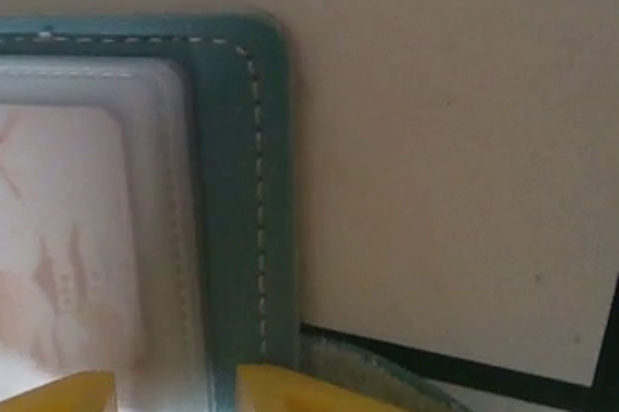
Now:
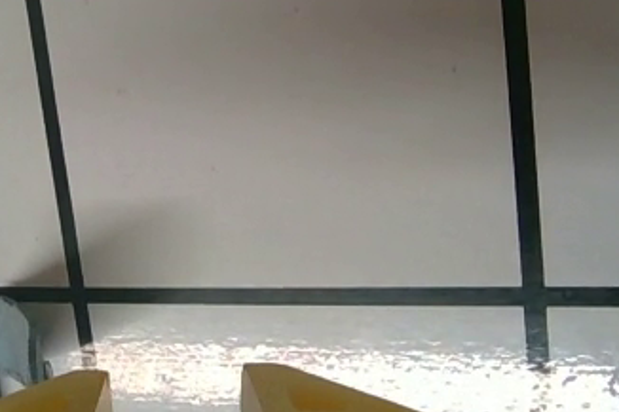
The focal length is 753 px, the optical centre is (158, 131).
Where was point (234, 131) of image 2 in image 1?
out of view
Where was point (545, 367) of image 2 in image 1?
out of view
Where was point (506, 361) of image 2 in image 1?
out of view
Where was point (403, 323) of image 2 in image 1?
out of view
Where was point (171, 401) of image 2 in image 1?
out of view
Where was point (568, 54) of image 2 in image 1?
out of view
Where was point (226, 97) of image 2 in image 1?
out of view
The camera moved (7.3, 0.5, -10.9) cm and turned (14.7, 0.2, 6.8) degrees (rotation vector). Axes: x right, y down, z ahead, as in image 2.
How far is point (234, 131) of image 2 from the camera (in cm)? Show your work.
In image 1: out of view, so can't triangulate
Depth ≈ 16.1 cm
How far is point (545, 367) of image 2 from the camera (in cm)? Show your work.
In image 1: out of view, so can't triangulate
Depth ≈ 14.6 cm
